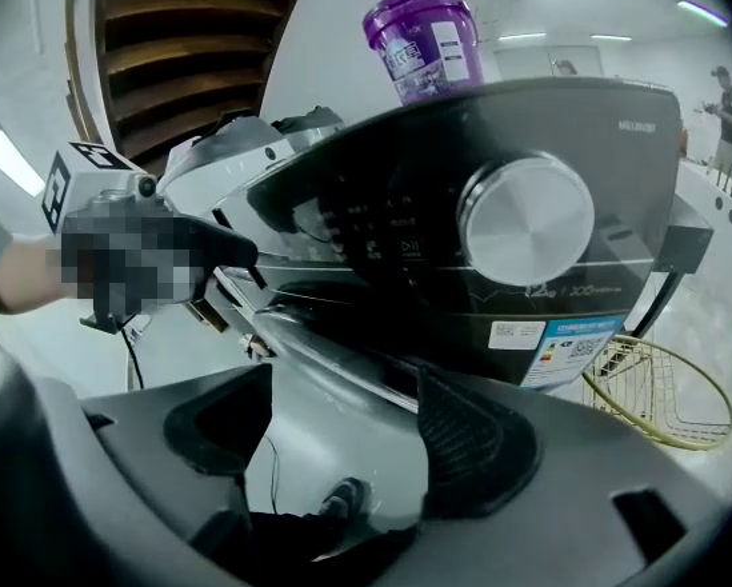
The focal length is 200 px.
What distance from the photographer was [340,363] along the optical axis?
0.22 meters

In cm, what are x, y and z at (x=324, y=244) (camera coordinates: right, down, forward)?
(-3.2, -3.8, 15.3)

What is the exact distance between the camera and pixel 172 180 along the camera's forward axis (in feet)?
1.36

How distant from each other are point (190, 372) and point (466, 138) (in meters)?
2.01

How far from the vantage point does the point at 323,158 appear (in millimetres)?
103

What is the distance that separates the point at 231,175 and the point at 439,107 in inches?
24.92

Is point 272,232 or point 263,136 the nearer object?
point 272,232

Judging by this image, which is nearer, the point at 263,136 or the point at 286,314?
the point at 286,314

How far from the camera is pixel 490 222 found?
7.9 cm

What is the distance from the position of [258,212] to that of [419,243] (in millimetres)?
145

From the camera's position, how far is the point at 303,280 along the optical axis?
20.4 centimetres

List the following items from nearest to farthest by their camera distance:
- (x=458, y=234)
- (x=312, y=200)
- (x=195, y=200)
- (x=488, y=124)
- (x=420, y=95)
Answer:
(x=488, y=124) → (x=458, y=234) → (x=312, y=200) → (x=420, y=95) → (x=195, y=200)

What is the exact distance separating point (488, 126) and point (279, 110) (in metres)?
1.88

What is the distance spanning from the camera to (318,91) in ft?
3.19

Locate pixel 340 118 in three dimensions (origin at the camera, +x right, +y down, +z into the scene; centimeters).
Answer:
(-15.1, -120.3, 108.7)

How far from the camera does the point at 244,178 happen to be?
47.9cm

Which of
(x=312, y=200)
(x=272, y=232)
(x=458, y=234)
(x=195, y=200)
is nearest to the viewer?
(x=458, y=234)

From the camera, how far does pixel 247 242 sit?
151 mm

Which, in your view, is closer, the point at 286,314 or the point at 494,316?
the point at 494,316

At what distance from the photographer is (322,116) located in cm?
88.5

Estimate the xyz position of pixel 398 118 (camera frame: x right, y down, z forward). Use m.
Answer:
(0.017, -0.083, 0.076)

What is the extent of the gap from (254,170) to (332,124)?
0.77 meters

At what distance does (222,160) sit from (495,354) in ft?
2.41
